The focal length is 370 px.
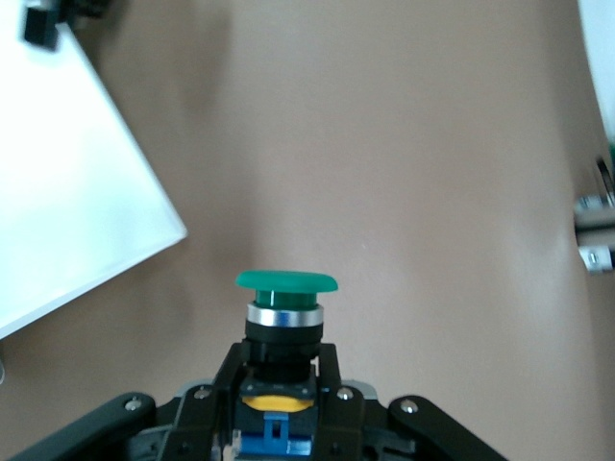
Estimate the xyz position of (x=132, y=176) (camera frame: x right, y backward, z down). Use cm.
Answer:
(-15.5, -32.3, -4.9)

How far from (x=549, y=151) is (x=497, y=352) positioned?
0.220m

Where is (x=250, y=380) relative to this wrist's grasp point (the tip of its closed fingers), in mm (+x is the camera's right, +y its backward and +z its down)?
(-10, 36, -8)

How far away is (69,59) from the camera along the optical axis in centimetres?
29.5

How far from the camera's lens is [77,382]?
1.062 feet

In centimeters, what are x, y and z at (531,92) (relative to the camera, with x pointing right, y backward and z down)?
(24.0, -39.8, -15.1)

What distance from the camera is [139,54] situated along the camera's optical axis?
35.4 cm

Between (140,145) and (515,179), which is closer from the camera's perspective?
(140,145)

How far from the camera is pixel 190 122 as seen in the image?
354mm

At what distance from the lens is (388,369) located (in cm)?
35.5

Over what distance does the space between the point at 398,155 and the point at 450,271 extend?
0.419 ft

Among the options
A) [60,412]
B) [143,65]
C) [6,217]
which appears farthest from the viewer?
[143,65]

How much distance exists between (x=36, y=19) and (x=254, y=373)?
329mm

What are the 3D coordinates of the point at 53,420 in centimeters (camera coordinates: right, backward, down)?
(-22.2, -31.9, 16.3)

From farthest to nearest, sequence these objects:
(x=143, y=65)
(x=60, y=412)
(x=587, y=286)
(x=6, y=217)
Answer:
(x=587, y=286) → (x=143, y=65) → (x=60, y=412) → (x=6, y=217)

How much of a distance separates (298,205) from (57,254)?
0.210 m

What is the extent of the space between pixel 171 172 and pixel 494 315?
346mm

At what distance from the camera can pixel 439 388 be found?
359 mm

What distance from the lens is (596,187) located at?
1.303 feet

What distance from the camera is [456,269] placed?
37.2cm

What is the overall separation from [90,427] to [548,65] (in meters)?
0.501

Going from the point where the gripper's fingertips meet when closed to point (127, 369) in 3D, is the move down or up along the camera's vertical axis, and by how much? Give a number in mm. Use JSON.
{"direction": "down", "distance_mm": 63}

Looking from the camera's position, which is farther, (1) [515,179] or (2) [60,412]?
(1) [515,179]

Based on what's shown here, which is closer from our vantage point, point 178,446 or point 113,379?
point 178,446

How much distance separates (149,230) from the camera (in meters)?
0.329

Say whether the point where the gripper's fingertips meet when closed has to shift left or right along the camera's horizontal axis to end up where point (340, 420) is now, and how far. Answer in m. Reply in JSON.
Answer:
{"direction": "right", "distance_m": 0.019}

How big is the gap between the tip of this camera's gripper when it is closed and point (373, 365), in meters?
0.214
